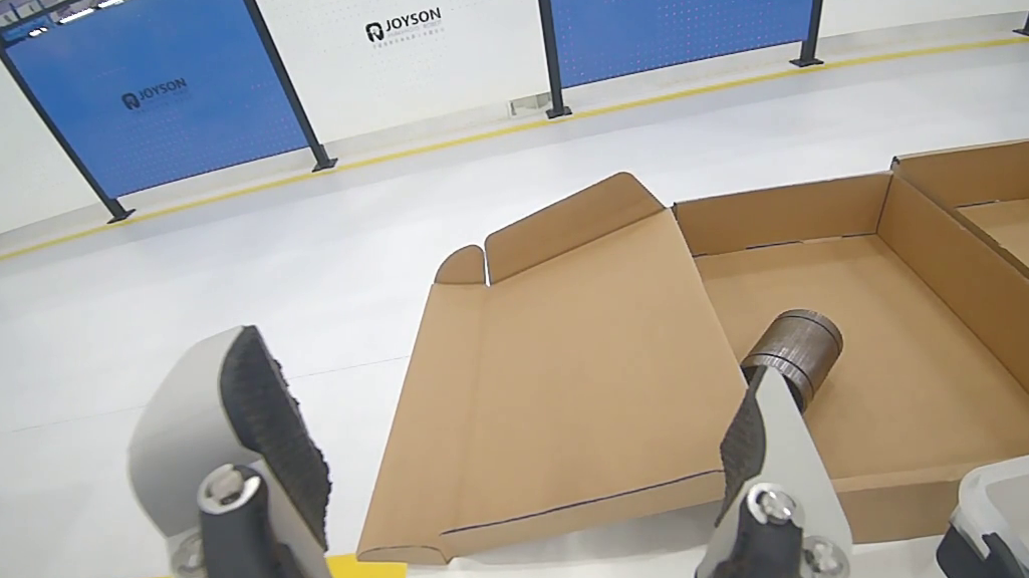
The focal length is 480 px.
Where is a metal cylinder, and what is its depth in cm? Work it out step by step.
Pixel: (793, 343)
Opposite edges: (762, 333), (828, 375)
Span in the image = √((828 - 762)² + (375 - 333)²) = 78 px
Actual span ≈ 5.0 cm
Distance = focal length × actual span / span in the image = 480 × 5.0 / 78 = 30.8 cm
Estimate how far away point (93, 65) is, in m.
2.193
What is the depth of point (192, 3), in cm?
207.4
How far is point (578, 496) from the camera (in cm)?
29.7
